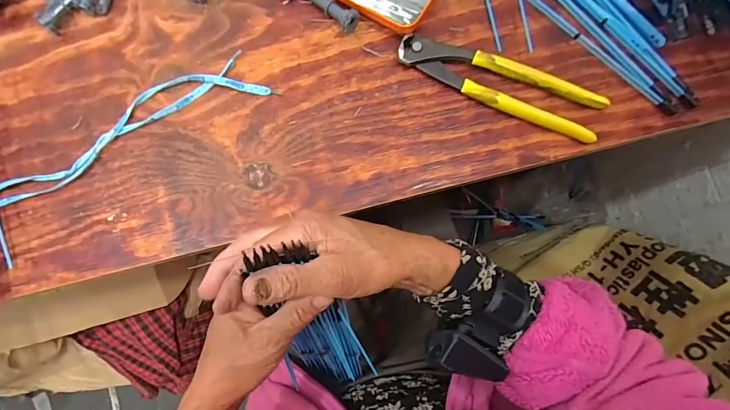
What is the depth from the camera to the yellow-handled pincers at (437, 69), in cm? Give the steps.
Edge pixels: (397, 56), (595, 133)
Real span across the line of sight ≈ 20.4 cm
Span in pixels = √((595 − 397)² + (133 − 56)²) = 212 px
Focal length ≈ 390 px
Distance = focal length × real span / span in pixels = 390 × 20.4 / 212 = 37.5 cm
